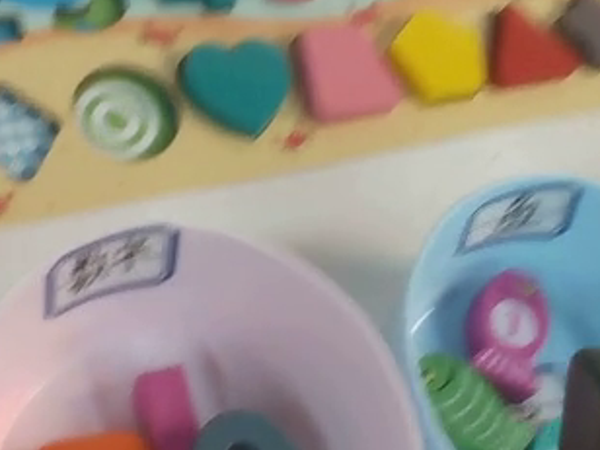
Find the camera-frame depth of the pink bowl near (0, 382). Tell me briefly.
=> The camera is 30.3 cm from the pink bowl near (0, 382).
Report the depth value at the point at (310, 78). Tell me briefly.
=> 39.3 cm from the camera.
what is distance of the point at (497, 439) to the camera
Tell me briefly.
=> I'd say 35.5 cm.
